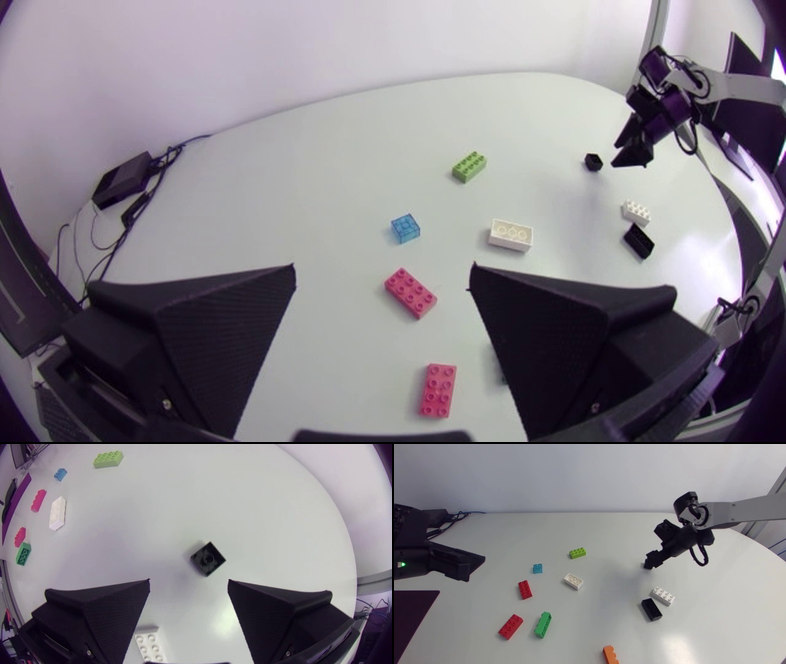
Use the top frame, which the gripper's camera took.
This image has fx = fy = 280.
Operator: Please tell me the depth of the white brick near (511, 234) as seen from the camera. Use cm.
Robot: It's roughly 37.1cm from the lens.
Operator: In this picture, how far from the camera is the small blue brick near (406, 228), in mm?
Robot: 390mm.
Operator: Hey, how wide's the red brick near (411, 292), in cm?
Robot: 3.6cm, roughly.
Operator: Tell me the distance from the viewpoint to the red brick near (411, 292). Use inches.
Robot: 12.8in.
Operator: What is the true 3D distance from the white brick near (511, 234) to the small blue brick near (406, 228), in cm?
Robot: It comes to 15.4cm.
